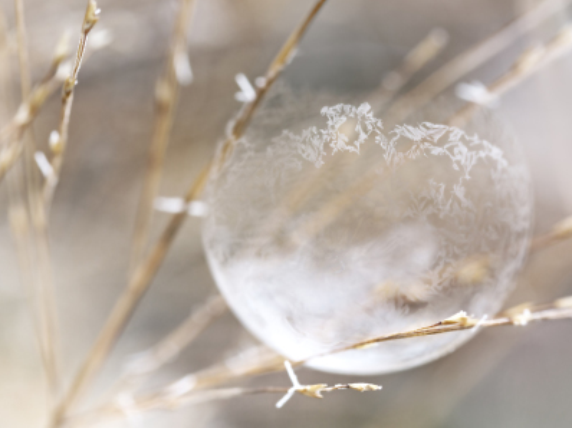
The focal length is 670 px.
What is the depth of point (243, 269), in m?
0.069
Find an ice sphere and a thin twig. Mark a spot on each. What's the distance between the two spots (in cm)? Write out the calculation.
Ice sphere: at (364, 230), depth ≈ 6.5 cm
Thin twig: at (170, 345), depth ≈ 8.4 cm
Offset across the image ≈ 2.6 cm
Depth offset = 8.4 − 6.5 = 1.9 cm
Distance = √(offset across the image² + depth offset²) = √(2.6² + 1.9²) = 3.2 cm
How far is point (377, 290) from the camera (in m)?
0.067
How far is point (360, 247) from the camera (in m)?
0.065
